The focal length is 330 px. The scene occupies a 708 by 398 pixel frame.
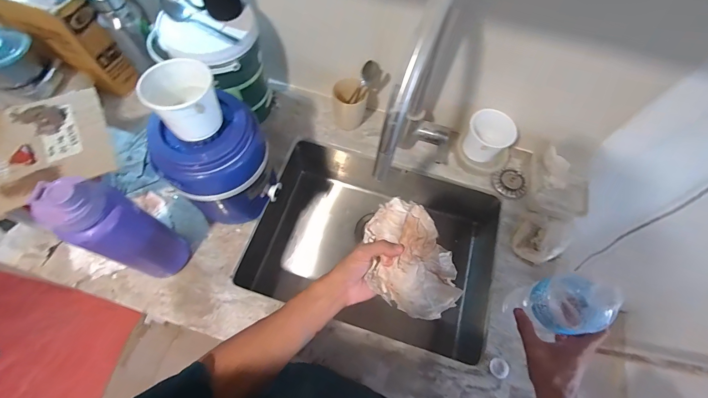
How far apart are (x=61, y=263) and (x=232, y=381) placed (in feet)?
1.450

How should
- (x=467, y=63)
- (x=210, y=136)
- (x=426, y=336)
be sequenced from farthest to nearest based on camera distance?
(x=426, y=336) → (x=467, y=63) → (x=210, y=136)

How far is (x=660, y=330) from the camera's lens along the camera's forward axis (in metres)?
1.279

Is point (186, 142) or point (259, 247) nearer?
point (186, 142)

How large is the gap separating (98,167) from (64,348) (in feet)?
4.186

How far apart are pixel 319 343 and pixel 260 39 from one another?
594 mm

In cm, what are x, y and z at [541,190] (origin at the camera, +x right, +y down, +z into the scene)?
(38.6, -1.7, 68.0)

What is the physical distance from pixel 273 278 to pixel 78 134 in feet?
1.806

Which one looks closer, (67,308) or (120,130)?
(120,130)

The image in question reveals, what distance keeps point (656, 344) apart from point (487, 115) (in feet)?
4.316

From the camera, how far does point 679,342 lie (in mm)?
1206

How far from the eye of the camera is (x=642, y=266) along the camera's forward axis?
1368 millimetres

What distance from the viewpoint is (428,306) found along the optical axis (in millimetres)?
467

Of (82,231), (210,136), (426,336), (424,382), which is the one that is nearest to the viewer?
(82,231)

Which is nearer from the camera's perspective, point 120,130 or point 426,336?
point 120,130

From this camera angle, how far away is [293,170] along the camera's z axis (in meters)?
0.912

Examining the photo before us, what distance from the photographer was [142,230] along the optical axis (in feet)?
1.643

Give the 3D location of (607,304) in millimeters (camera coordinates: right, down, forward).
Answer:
(309, 129, 401)

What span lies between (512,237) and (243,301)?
54.8cm

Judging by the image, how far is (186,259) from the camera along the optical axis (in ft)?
2.084

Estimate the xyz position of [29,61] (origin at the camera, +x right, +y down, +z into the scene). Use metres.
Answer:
(-0.624, -0.265, 0.634)

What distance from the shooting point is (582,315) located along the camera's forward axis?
0.424 meters

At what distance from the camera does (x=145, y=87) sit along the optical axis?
1.469 ft
